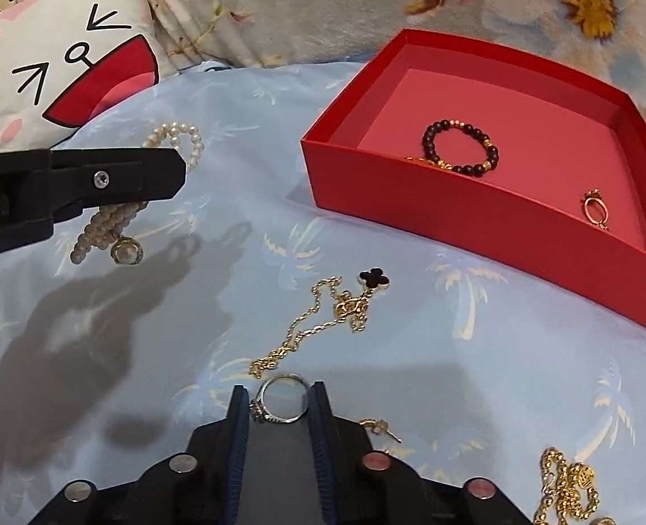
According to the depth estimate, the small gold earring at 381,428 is 11.4 cm from the camera.
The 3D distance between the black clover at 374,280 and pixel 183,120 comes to 28.9 cm.
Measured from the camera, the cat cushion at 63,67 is 33.5 cm away.
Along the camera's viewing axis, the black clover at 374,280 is 16.4 cm out.
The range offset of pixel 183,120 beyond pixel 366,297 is 17.4 cm.
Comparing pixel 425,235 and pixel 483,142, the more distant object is pixel 483,142.
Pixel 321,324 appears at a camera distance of 14.8 cm.
